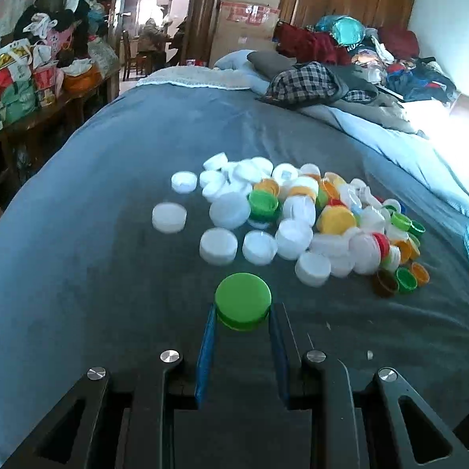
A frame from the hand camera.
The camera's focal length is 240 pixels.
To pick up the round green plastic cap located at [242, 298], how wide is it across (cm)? 2.8 cm.
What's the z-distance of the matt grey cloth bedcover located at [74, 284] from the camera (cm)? 15.8 cm.
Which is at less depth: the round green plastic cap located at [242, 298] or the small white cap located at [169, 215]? The round green plastic cap.
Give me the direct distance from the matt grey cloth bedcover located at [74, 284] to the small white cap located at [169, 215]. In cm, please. 10.5 cm.
